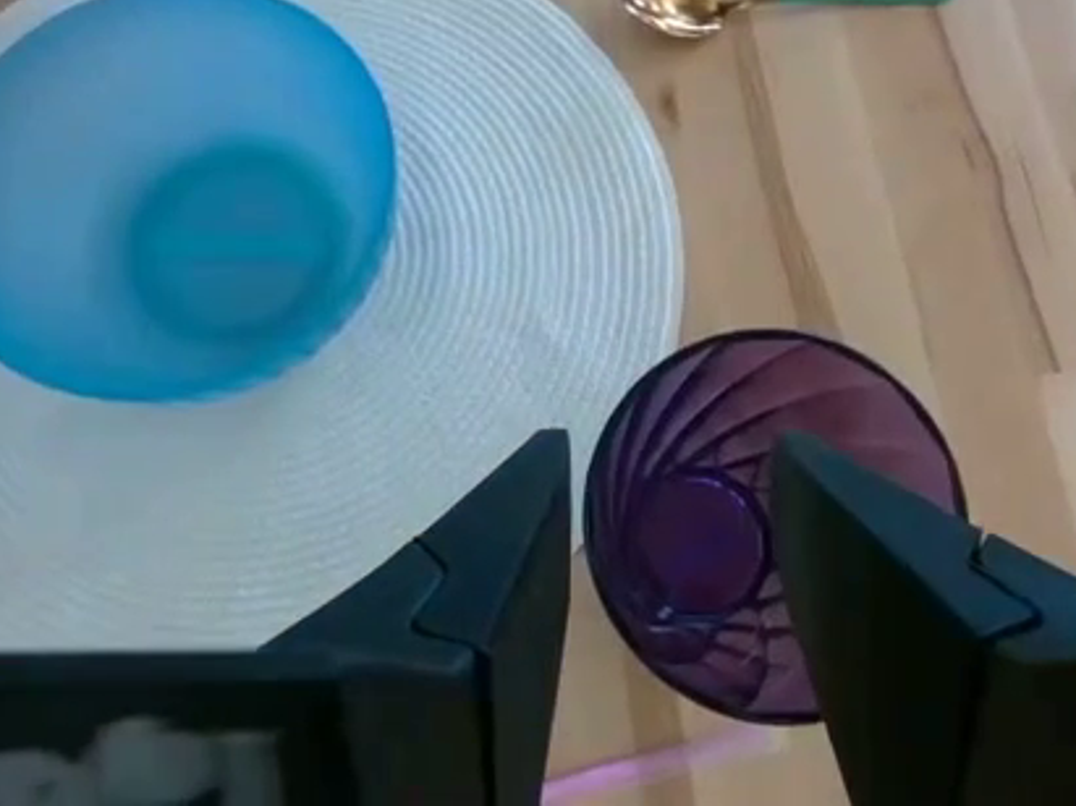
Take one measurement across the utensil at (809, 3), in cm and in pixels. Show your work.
True size: about 16.4 cm
Edges: (624, 7), (946, 1)
Apparent size = sqrt((946 - 624)^2 + (7 - 1)^2) = 322 px
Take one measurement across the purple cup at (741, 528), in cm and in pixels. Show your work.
True size: about 8.9 cm
Edges: (644, 664), (866, 355)
Apparent size = sqrt((866 - 644)^2 + (664 - 355)^2) = 380 px
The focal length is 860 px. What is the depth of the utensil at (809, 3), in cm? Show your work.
Distance = focal length * true size / apparent size = 860 * 16.4 / 322 = 43.8 cm
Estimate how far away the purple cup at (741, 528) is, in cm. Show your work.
Distance = focal length * true size / apparent size = 860 * 8.9 / 380 = 20.1 cm
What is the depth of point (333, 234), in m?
0.377
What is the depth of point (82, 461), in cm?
34.7
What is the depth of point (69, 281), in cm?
34.5
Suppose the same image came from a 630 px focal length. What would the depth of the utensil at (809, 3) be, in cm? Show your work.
Distance = focal length * true size / apparent size = 630 * 16.4 / 322 = 32.1 cm
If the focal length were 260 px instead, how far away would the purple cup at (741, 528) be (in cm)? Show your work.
Distance = focal length * true size / apparent size = 260 * 8.9 / 380 = 6.1 cm
